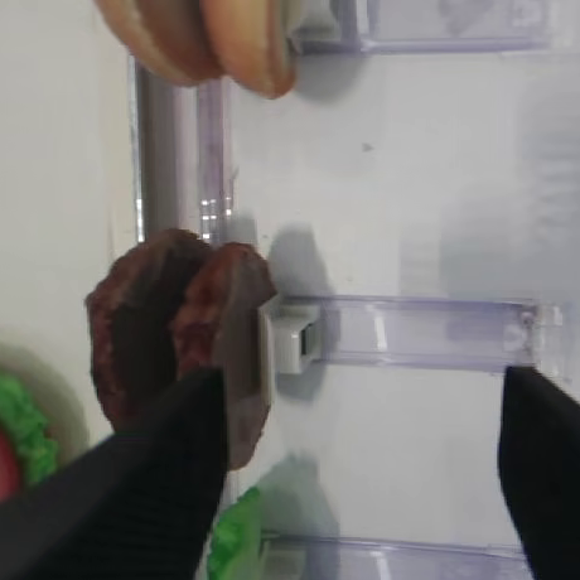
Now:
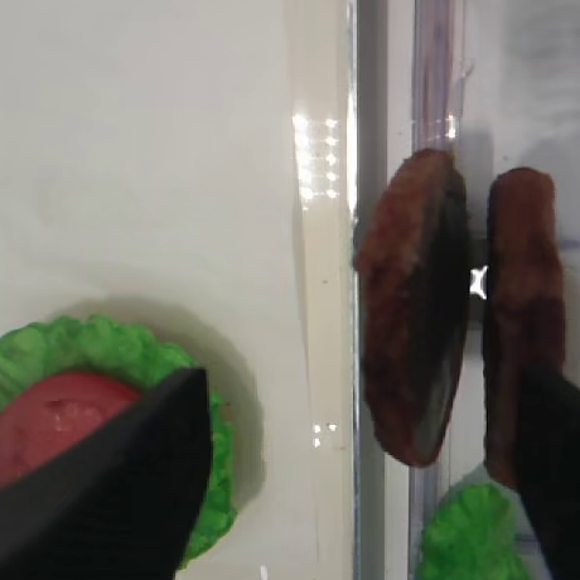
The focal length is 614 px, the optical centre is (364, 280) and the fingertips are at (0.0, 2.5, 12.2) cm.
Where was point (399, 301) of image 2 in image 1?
[104, 326]
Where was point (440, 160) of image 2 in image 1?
[169, 235]
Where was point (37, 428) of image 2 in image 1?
out of view
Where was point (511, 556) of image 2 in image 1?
[257, 548]
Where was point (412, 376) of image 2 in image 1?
[126, 381]
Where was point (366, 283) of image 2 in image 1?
[89, 314]
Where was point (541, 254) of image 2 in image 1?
[206, 297]
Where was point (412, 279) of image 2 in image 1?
[118, 312]
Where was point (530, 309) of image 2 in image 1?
[187, 331]
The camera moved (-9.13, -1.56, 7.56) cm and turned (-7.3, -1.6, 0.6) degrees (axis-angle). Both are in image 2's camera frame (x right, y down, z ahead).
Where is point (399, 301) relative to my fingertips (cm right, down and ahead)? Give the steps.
Same point in image 1: (104, 326)
Lens distortion: small
Corrected for the turn = (104, 326) rotated by (7.3, 1.6, -0.6) degrees = (124, 250)
Shift in x = 124 - 399 = -275 px
Pixels from centre = 124 - 364 = -240 px
Depth = (focal length × move right - pixels from centre × move ahead) / shift = (614 × (-9.13) - (-240) × 7.56) / (-275) = (-5605.82 - (-1814.4)) / (-275) = -3791.42 / (-275) = 13.8 cm
Right of the camera = (x - centre x) × depth / focal length = (399 - 364) × 13.8 / 614 = 0.8 cm
Down from the camera = (y - centre y) × depth / focal length = (301 - 280) × 13.8 / 614 = 0.5 cm
Offset = (right, down, depth) - fingertips = (0.8, 0.5, 13.8) - (0.0, 2.5, 12.2) = (0.8, -2.0, 1.6) cm
Between the fingers? no
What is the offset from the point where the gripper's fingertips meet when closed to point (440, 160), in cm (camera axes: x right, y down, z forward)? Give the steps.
Same point in image 1: (169, 235)
Lens distortion: small
Corrected for the turn = (169, 235) rotated by (7.3, 1.6, -0.6) degrees = (184, 158)
Shift in x = 184 - 440 = -256 px
Pixels from centre = 184 - 364 = -180 px
Depth = (focal length × move right - pixels from centre × move ahead) / shift = (614 × (-9.13) - (-180) × 7.56) / (-256) = (-5605.82 - (-1360.8)) / (-256) = -4245.02 / (-256) = 16.6 cm
Right of the camera = (x - centre x) × depth / focal length = (440 - 364) × 16.6 / 614 = 2.1 cm
Down from the camera = (y - centre y) × depth / focal length = (160 - 280) × 16.6 / 614 = -3.2 cm
Offset = (right, down, depth) - fingertips = (2.1, -3.2, 16.6) - (0.0, 2.5, 12.2) = (2.1, -5.7, 4.4) cm
Between the fingers? no
